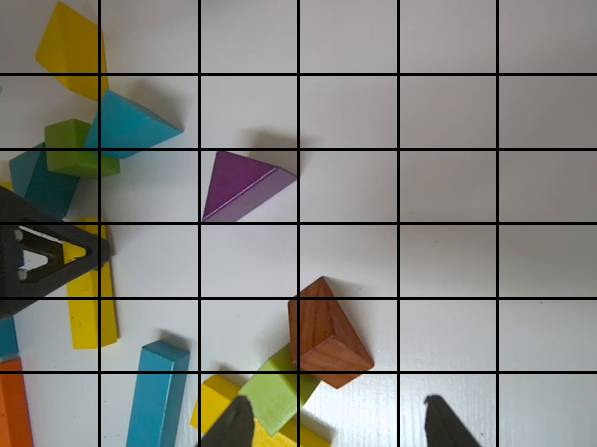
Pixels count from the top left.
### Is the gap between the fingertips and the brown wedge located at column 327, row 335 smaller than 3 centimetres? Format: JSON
{"answer": false}

